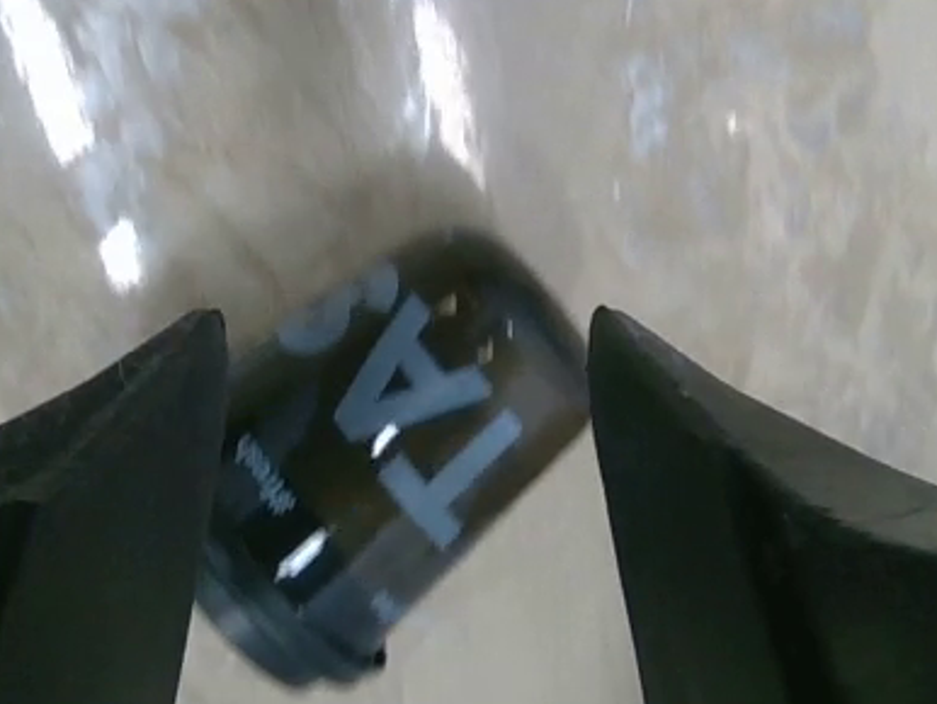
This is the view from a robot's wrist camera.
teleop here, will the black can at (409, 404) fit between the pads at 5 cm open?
no
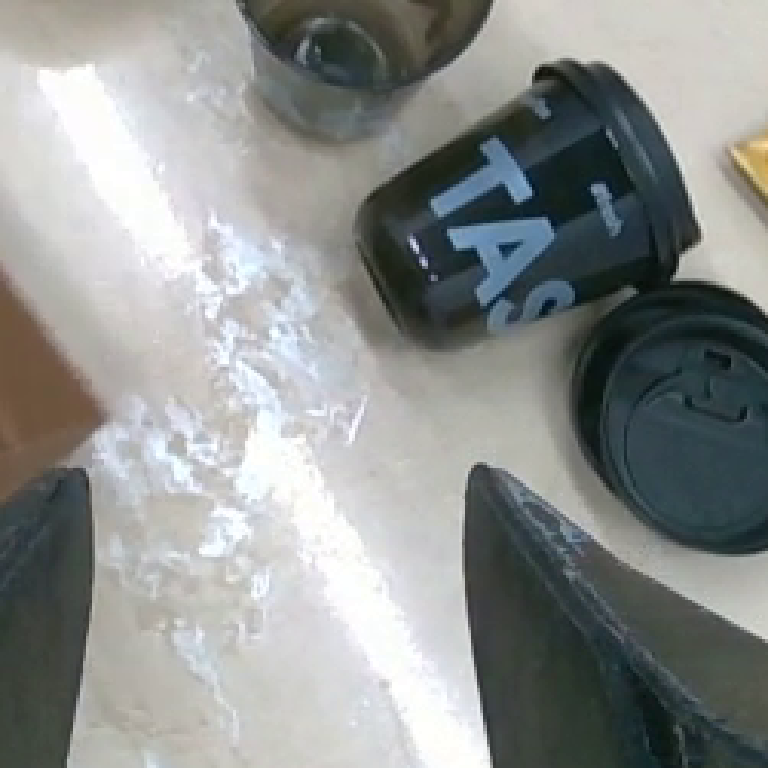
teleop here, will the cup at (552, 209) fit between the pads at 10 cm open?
yes
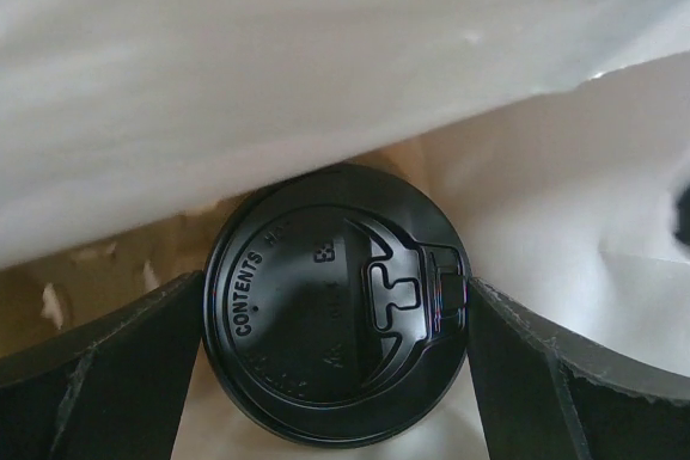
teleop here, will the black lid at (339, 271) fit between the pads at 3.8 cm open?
no
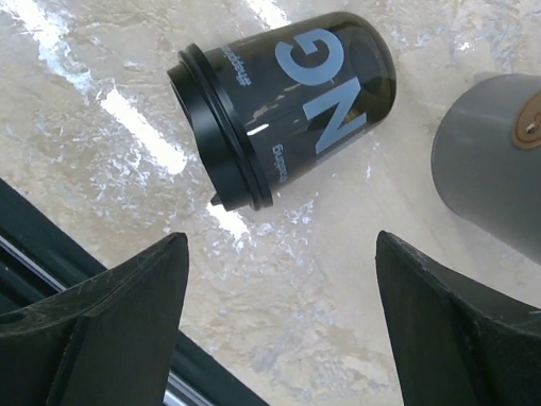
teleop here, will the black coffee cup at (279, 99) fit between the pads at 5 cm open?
no
